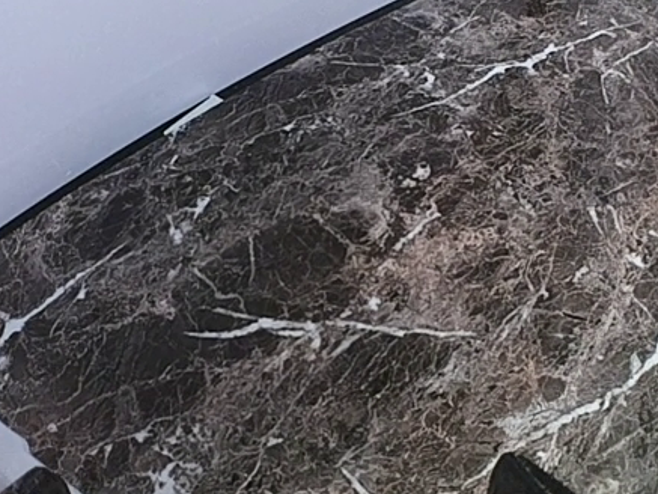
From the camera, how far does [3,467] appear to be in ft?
0.52

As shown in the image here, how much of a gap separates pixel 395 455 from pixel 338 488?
0.03 m

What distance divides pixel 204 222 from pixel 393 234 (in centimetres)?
13.0

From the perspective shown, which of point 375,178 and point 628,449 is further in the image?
point 375,178

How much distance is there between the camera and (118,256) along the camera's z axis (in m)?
0.34

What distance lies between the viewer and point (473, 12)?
47.8 cm

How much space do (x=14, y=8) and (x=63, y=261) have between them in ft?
0.61

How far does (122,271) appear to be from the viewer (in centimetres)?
33.0

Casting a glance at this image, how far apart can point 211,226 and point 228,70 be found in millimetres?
174

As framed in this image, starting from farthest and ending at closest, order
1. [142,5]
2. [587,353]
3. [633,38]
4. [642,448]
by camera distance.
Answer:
[633,38] → [142,5] → [587,353] → [642,448]

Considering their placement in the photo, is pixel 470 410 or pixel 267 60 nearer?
pixel 470 410

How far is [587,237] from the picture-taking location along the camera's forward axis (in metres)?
0.32

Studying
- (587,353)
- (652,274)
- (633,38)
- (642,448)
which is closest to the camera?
(642,448)

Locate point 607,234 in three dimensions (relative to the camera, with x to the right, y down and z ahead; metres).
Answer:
(0.193, -0.007, 0.323)

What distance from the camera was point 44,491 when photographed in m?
0.08

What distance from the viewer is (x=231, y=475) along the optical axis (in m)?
0.26

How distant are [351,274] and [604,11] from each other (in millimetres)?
432

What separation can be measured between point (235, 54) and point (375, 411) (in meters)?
0.33

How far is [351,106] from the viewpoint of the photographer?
40.7cm

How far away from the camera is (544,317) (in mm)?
295

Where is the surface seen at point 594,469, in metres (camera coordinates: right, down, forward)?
(0.147, 0.121, 0.241)

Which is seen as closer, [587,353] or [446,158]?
[587,353]

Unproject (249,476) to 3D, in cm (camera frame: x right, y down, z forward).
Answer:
(-4.0, 12.2, 25.4)
